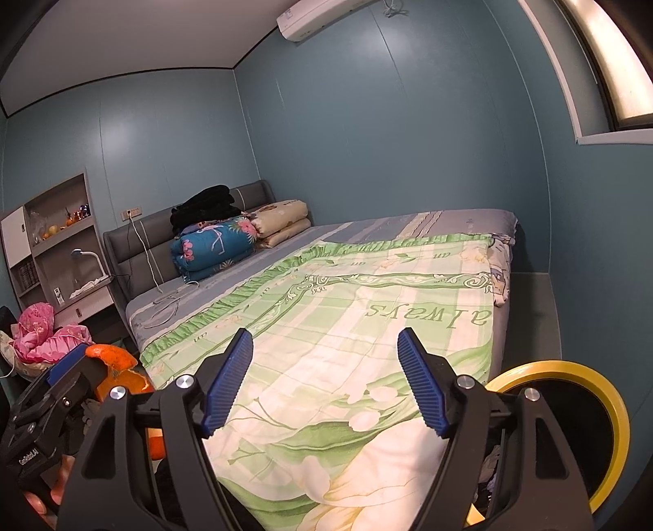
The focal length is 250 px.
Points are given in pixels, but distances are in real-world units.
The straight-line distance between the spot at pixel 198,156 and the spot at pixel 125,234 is 1.1 metres.
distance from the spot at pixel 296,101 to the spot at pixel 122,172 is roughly 1.8 metres
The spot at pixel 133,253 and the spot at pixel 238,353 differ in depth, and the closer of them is the spot at pixel 238,353.
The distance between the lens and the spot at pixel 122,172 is 1.6 metres.
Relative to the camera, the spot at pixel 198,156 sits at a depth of 2.2 metres.
